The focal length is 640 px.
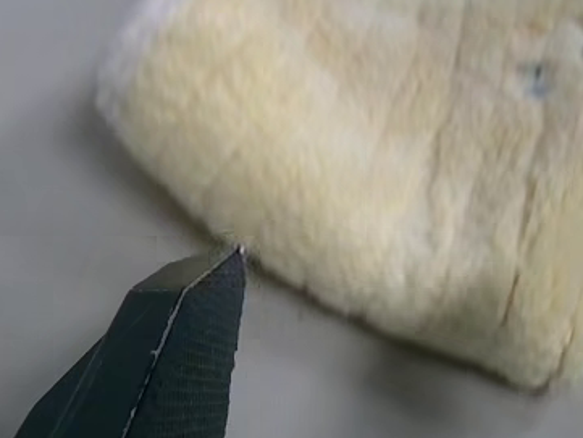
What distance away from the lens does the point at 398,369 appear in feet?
0.392

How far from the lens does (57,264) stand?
126mm

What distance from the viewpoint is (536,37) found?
0.154 m

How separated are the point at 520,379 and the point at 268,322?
5.0 centimetres

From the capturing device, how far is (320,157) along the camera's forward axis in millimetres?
128

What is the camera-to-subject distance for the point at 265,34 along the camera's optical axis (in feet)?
0.457

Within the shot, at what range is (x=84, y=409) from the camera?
65mm

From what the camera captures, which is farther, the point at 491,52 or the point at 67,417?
the point at 491,52

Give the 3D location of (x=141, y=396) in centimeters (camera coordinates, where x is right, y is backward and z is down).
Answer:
(-1.5, -6.6, 1.8)

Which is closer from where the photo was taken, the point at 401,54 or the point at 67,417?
the point at 67,417

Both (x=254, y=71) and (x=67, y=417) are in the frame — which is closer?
(x=67, y=417)

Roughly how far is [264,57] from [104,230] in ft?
0.158

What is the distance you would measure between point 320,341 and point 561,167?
6.5 cm

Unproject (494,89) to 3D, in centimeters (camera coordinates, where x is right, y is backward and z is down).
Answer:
(4.8, -14.4, -3.0)

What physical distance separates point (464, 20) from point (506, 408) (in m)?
0.097

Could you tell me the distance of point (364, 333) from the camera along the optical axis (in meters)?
0.123

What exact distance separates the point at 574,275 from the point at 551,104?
1.70 inches

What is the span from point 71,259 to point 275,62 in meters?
0.057

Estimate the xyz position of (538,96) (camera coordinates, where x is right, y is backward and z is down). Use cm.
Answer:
(5.8, -14.3, -2.9)

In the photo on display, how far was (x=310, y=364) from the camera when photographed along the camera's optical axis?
118 mm

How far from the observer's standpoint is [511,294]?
0.395ft
